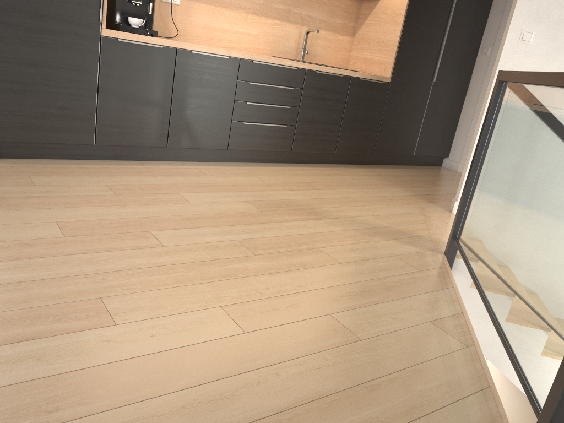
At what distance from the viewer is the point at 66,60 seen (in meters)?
2.95

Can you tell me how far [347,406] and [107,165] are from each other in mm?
2444

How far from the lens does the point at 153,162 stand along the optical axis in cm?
351

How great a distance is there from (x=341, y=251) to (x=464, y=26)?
11.3 ft

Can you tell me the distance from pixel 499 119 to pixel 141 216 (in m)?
1.81

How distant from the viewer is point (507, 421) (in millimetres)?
1433

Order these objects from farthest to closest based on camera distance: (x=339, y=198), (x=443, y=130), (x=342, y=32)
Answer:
(x=443, y=130) > (x=342, y=32) > (x=339, y=198)

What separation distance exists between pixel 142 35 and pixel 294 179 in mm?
1462

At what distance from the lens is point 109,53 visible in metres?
3.08

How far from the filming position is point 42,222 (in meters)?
2.20

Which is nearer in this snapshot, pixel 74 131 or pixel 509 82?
pixel 509 82

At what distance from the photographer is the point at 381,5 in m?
4.56

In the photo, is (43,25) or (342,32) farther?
(342,32)

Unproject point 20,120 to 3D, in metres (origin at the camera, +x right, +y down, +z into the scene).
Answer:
(-1.57, -0.55, 2.93)

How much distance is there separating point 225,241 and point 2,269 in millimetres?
949

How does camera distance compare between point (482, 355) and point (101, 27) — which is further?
point (101, 27)

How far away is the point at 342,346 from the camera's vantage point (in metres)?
1.66

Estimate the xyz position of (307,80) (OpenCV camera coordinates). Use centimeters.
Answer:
(21, -107, 401)

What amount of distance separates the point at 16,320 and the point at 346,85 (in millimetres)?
3404

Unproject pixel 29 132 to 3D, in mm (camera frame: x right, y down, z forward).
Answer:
(-1540, -482, 2978)

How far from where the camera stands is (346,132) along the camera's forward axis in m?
4.45

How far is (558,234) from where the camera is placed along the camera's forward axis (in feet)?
4.72

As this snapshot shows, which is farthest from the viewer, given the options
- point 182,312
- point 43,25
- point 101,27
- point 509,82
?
point 101,27
